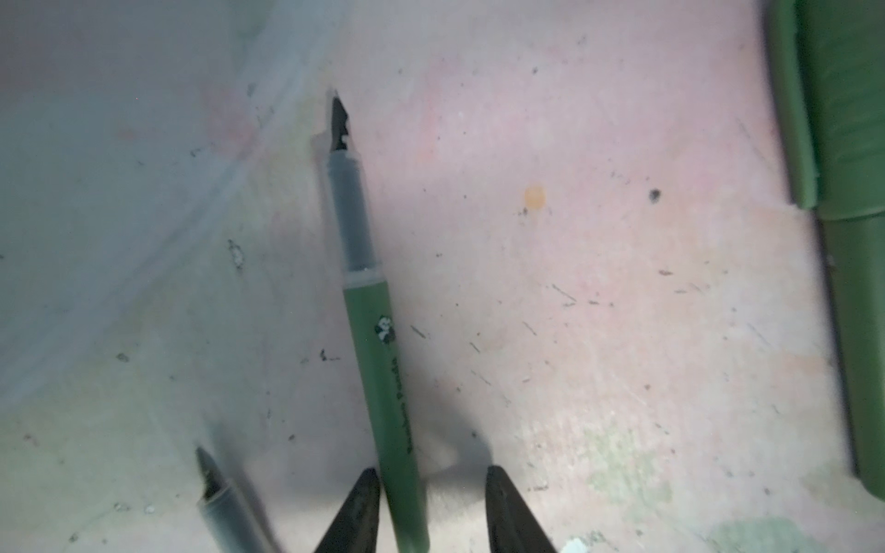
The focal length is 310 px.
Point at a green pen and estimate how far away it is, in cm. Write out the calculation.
Location: (367, 296)
Opposite edges: (350, 329), (392, 322)
Size in the image = √((392 − 350)² + (329 − 322)²) = 43 px
True size ≈ 1.1 cm
Distance from the camera = focal length × true size / size in the image = 310 × 1.1 / 43 = 7.9 cm
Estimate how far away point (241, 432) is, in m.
0.092
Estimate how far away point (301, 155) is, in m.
0.081
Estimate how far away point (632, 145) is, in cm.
8.0
